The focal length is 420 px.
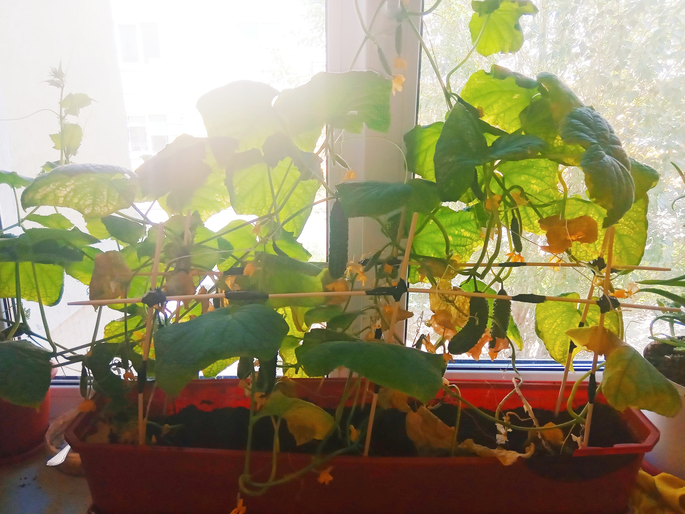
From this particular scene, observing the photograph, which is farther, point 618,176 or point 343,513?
point 343,513

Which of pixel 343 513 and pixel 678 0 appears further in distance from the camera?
pixel 678 0

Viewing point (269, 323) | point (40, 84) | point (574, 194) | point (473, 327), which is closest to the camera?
point (269, 323)

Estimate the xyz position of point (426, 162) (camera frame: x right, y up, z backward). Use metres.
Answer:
(0.13, 0.15, -0.66)

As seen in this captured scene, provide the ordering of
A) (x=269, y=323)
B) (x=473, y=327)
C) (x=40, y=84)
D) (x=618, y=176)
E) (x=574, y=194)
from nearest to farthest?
(x=618, y=176)
(x=269, y=323)
(x=473, y=327)
(x=574, y=194)
(x=40, y=84)

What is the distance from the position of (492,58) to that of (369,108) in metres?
0.42

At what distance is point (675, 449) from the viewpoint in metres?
0.72

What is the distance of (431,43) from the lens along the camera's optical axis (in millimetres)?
791

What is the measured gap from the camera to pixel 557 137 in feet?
1.84

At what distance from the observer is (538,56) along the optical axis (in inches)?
33.9

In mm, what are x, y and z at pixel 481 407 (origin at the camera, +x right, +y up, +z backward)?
(261, -283, -785)

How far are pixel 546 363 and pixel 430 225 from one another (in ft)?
1.87

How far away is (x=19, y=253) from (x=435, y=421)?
0.66 m

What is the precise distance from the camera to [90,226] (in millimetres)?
725

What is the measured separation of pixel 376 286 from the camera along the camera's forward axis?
2.14 ft

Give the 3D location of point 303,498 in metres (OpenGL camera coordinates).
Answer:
(-0.06, -0.34, -0.59)

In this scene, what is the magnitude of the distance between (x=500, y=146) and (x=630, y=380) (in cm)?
32

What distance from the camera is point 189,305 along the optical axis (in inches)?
28.3

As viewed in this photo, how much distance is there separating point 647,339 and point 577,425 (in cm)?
48

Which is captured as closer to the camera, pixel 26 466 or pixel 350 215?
pixel 350 215

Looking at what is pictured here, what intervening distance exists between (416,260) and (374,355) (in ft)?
0.69

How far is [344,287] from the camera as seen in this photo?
0.60m

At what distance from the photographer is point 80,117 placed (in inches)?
38.0
